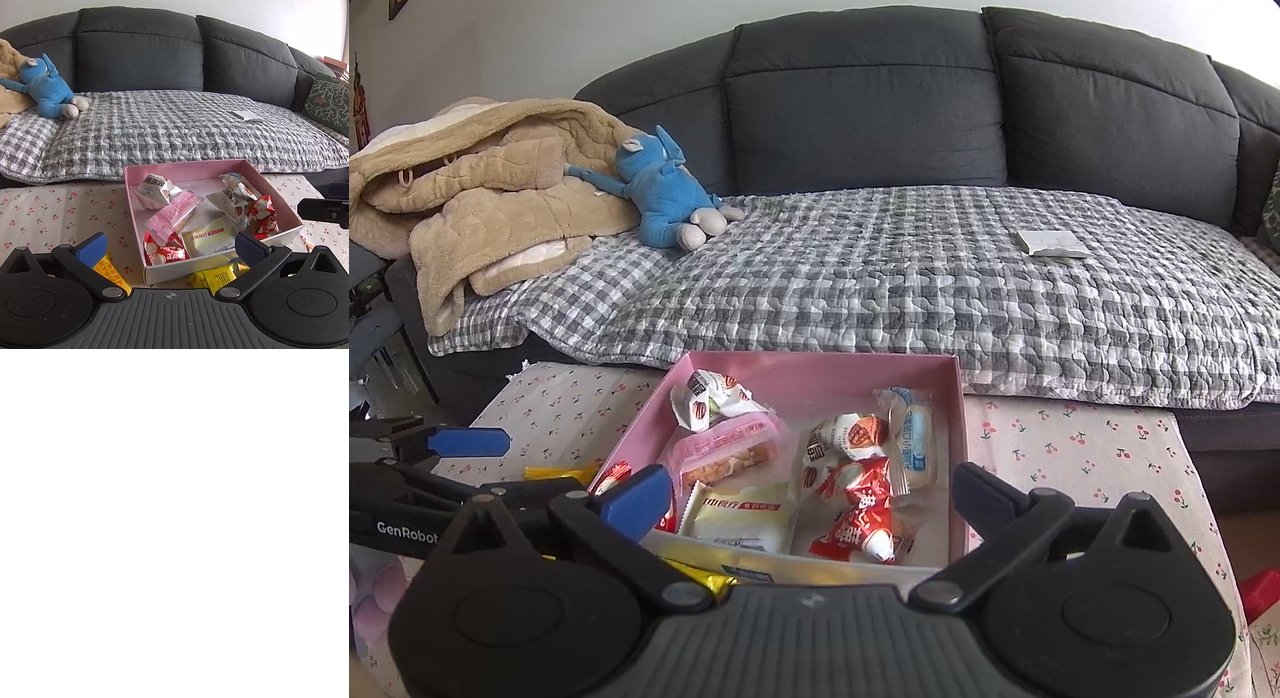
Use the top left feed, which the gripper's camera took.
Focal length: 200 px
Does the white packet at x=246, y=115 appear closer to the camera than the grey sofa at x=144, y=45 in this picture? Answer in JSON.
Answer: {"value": true}
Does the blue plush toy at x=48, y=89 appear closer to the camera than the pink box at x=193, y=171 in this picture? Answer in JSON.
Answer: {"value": false}
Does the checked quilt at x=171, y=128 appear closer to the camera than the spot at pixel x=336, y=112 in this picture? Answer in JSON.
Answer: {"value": true}
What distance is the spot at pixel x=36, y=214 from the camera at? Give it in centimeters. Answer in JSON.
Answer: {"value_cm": 28.2}
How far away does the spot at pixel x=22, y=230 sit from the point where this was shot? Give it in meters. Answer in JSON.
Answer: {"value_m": 0.248}
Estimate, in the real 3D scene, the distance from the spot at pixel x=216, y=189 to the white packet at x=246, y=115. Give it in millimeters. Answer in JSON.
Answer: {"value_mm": 326}
